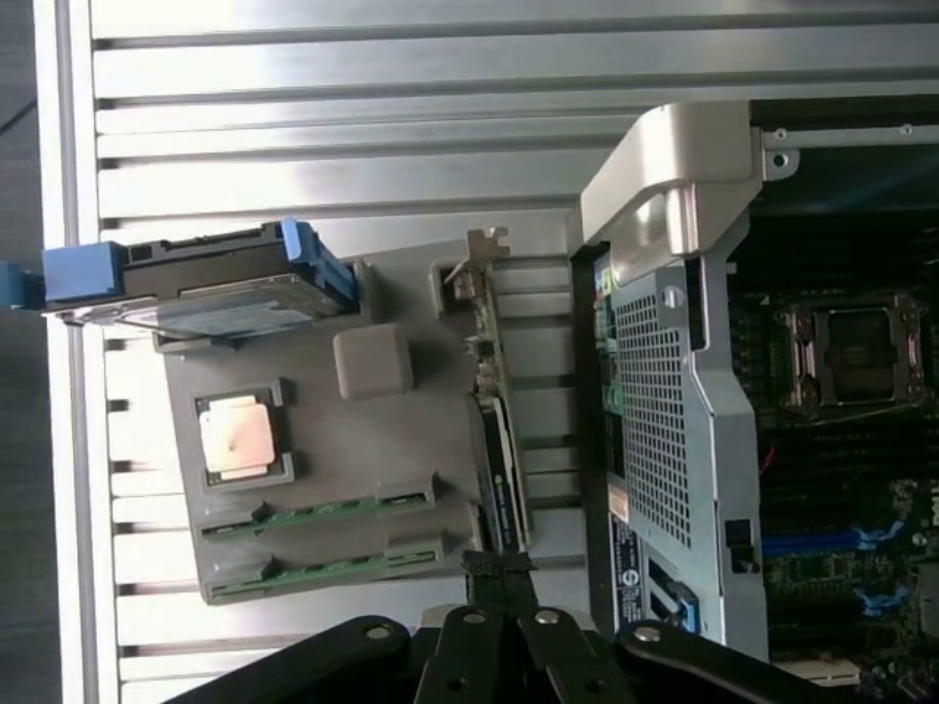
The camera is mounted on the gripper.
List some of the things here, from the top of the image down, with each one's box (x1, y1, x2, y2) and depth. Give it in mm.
- gray plastic tray: [166, 245, 478, 603]; 370 mm
- CPU processor: [195, 381, 293, 491]; 356 mm
- green RAM stick: [202, 493, 434, 538]; 353 mm
- green RAM stick: [211, 543, 442, 598]; 347 mm

